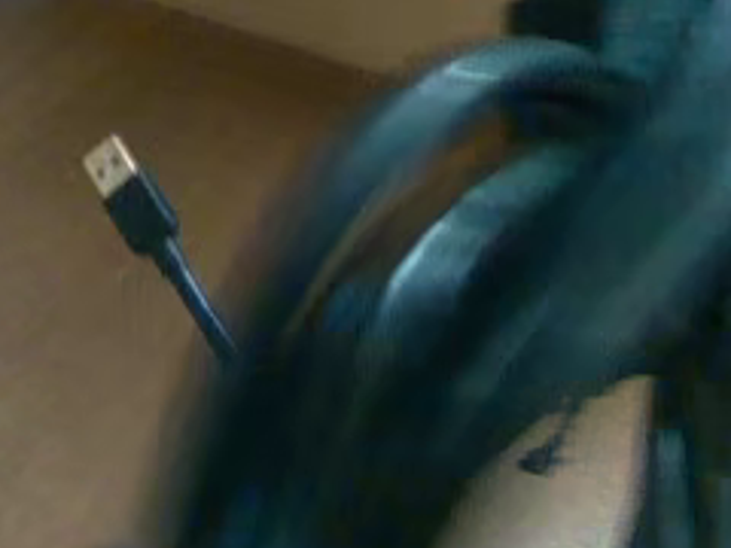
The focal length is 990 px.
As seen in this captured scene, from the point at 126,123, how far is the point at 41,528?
372 mm

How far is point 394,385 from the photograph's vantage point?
73mm

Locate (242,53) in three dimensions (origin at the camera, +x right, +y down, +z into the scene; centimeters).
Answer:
(-11.2, -19.8, 87.9)

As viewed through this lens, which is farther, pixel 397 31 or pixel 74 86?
pixel 397 31

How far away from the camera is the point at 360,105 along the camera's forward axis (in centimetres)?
85.2

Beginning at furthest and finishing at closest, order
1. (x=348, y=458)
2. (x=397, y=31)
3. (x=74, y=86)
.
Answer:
(x=397, y=31) → (x=74, y=86) → (x=348, y=458)

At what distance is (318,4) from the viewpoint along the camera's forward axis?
2.885ft

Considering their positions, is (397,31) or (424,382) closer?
(424,382)

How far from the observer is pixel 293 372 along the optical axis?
0.074 meters

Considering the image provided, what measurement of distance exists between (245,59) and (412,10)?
15.2cm

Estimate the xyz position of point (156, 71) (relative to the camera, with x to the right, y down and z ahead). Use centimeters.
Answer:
(-17.9, -17.3, 82.7)

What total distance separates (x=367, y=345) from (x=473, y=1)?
2.644ft

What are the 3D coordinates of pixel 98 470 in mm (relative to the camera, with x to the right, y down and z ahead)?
(-141, 104, 512)

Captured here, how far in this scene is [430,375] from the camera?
74 mm

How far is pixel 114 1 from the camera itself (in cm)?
90.1

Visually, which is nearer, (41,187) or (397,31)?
(41,187)

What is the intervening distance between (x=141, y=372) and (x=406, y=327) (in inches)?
20.27

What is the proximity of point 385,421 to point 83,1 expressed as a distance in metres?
0.897

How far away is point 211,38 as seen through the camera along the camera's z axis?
887 mm

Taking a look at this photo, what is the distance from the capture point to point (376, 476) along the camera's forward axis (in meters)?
0.073

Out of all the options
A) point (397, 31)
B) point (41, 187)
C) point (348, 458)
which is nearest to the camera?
point (348, 458)

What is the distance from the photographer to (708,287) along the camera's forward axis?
0.095m

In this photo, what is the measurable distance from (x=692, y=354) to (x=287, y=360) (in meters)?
0.043
